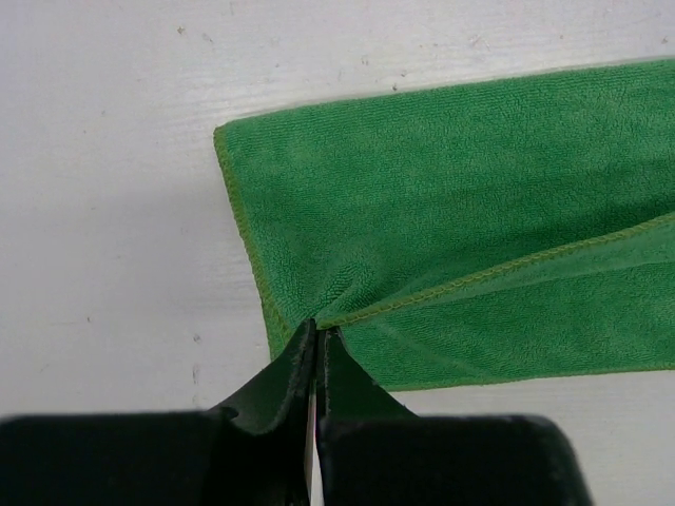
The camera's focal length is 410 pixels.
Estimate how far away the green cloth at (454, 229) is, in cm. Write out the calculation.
True span: about 15.2 cm
Edge pixels: (443, 88), (467, 384)
Span in the image = sqrt((467 - 443)^2 + (384 - 88)^2) = 297 px
Depth = focal length * true span / span in the image = 410 * 15.2 / 297 = 21.0 cm
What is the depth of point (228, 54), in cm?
18.8
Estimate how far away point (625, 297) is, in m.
0.205
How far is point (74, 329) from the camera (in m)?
0.228
